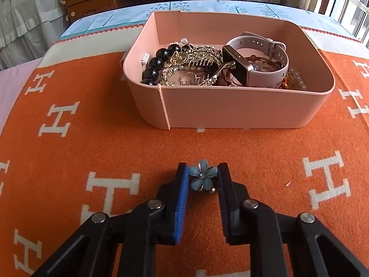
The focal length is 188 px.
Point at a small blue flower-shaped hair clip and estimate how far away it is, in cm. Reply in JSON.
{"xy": [202, 177], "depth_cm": 11.9}
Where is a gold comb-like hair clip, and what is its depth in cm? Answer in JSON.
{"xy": [196, 60], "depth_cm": 18.5}
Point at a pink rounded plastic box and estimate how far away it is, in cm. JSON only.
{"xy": [239, 111], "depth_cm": 13.7}
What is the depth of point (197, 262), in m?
0.093
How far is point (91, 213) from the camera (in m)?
0.107
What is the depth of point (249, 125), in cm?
15.1
